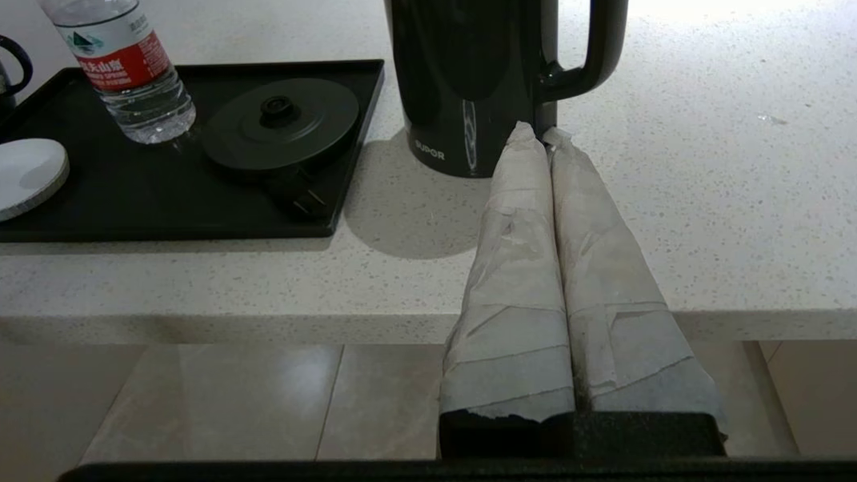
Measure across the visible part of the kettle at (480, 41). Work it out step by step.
Real span ≈ 16.3 cm
Endpoints: (392, 41), (622, 41)
Apparent span = 622 - 392 = 230 px
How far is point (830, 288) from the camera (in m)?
0.35
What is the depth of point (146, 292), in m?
0.36
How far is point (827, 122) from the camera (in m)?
0.47
